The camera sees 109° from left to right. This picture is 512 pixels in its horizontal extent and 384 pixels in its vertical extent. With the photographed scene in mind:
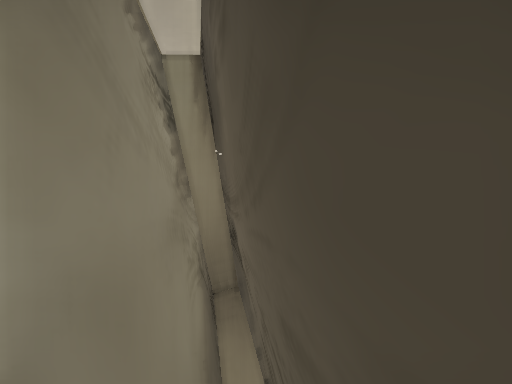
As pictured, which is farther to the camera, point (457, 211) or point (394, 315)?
point (394, 315)

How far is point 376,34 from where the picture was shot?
7.1cm

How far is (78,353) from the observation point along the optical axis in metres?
0.103

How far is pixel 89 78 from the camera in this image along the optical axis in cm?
17.0

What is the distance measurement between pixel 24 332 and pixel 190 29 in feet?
2.656

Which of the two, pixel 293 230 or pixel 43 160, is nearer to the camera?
pixel 43 160

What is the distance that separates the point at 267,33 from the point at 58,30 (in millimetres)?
161

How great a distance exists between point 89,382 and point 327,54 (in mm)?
228

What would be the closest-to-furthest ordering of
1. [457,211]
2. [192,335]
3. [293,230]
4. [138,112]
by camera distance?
[457,211], [293,230], [138,112], [192,335]

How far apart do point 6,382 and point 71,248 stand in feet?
0.196

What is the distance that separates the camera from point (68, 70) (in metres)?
0.142

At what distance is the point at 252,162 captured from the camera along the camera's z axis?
28.5cm

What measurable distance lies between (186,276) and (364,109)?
47.7 cm

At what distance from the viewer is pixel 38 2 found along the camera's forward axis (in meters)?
0.123

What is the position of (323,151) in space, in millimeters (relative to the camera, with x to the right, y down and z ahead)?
(42, -25, 115)

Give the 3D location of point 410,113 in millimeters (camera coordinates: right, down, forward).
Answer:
(55, -28, 65)

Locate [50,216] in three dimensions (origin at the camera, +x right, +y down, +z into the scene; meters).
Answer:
(-0.114, 0.014, 0.102)

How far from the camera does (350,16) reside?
81mm

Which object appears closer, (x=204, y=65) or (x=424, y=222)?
(x=424, y=222)

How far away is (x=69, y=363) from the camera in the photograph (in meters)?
0.096

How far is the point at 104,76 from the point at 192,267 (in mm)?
493

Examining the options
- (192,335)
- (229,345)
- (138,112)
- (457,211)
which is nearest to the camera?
(457,211)

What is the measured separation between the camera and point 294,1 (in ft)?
0.380
